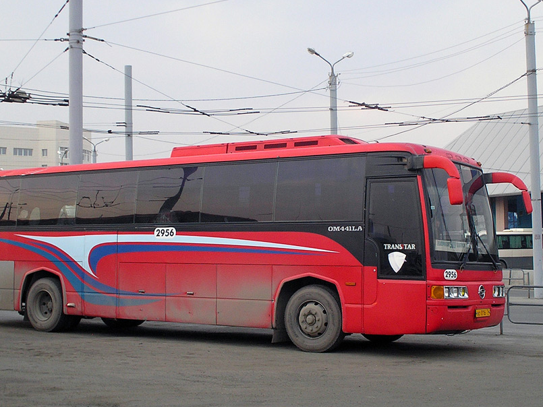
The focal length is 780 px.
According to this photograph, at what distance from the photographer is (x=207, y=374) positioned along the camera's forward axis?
10085 millimetres

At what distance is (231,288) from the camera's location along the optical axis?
1358 cm

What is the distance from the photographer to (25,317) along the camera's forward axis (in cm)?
1656

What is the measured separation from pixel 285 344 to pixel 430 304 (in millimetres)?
3265

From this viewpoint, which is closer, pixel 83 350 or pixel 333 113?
pixel 83 350

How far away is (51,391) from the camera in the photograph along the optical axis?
8.55 meters

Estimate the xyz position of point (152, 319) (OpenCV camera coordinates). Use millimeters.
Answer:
(-2233, 2164, 14609)

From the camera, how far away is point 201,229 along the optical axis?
14.0 meters

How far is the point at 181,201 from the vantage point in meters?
14.3

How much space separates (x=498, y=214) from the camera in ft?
158

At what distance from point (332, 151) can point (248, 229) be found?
6.57 ft

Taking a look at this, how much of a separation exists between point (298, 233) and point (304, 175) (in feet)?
3.17

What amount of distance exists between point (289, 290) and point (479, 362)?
3.33 metres

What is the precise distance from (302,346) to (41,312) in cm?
642

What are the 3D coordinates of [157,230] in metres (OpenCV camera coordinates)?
(-2.12, 0.50, 14.54)

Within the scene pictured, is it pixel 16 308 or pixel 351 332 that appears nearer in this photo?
pixel 351 332

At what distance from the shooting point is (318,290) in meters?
12.6

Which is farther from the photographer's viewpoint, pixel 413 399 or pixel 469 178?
pixel 469 178

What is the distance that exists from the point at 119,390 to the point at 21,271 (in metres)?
8.48

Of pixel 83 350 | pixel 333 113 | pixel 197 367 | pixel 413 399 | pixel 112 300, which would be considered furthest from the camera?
pixel 333 113

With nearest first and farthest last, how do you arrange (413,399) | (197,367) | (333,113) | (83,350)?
(413,399), (197,367), (83,350), (333,113)

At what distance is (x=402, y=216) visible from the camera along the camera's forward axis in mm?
11996

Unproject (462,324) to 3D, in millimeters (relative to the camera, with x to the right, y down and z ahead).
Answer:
(2873, 1823, 11871)
